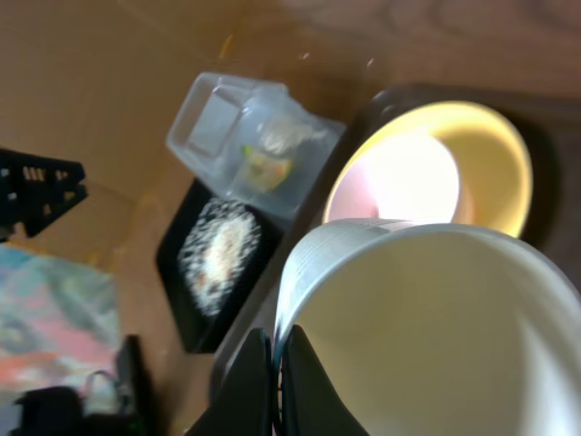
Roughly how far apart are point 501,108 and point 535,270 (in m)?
0.24

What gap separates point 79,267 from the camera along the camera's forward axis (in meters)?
0.99

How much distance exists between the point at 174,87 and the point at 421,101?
693 millimetres

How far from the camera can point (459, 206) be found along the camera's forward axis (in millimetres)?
270

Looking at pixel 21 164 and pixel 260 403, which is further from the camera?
pixel 21 164

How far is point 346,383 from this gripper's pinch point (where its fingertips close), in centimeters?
5.7

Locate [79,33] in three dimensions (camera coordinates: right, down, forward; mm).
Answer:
(-439, -384, 784)

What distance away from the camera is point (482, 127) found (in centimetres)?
30.5

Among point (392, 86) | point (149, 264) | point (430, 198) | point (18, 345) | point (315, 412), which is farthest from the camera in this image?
point (18, 345)

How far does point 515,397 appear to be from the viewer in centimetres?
12.5

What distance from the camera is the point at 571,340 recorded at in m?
0.11

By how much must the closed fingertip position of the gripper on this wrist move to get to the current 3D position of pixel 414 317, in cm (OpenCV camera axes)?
(5.1, 0.2, 5.1)

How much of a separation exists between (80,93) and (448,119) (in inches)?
31.18

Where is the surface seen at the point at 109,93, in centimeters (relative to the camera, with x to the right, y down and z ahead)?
(-40.5, -27.8, 85.3)

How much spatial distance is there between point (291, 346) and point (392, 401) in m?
0.07

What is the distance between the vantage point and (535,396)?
0.12 meters

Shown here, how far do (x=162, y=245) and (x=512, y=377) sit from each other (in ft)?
2.03

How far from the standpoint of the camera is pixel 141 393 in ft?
1.92

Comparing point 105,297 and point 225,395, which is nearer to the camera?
point 225,395

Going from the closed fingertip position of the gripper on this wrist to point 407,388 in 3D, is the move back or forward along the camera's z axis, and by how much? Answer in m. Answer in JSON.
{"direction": "forward", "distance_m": 0.046}

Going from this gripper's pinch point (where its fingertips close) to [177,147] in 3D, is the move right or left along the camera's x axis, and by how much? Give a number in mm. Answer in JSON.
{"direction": "left", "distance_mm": 174}

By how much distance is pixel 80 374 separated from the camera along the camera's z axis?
3.637 ft

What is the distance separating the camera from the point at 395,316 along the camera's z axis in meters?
0.15

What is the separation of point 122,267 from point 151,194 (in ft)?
0.62

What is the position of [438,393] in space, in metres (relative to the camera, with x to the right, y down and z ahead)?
(0.051, 0.060, 0.137)

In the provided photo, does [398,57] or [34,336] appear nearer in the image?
[398,57]

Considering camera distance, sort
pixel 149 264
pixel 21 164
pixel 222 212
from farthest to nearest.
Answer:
pixel 149 264 > pixel 222 212 > pixel 21 164
